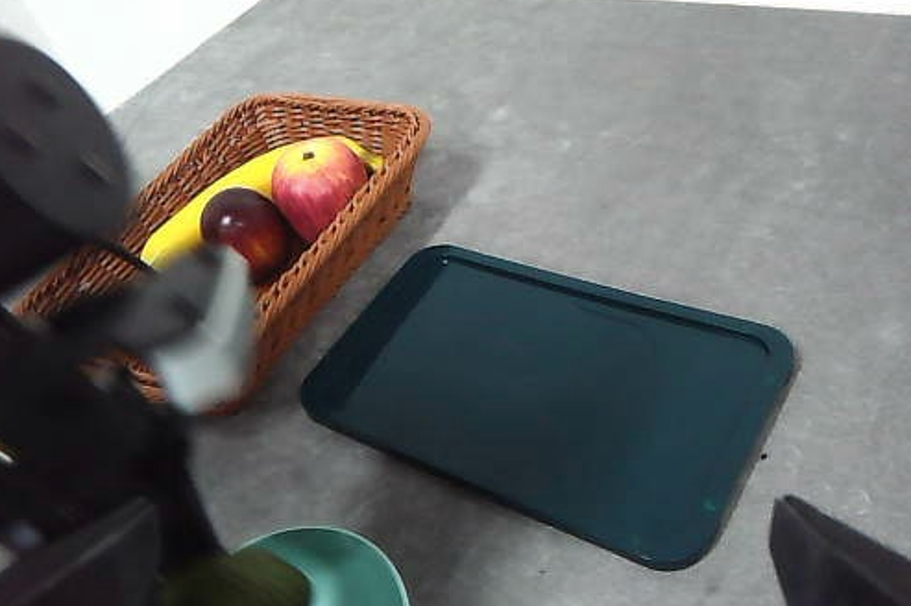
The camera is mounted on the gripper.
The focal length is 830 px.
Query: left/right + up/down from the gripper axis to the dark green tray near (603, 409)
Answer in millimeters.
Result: Go 79 mm right and 145 mm down.
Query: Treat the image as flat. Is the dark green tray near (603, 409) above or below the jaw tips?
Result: In the image, the dark green tray near (603, 409) is above the jaw tips.
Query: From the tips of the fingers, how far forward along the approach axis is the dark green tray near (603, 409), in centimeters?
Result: About 32.1 cm along the axis.
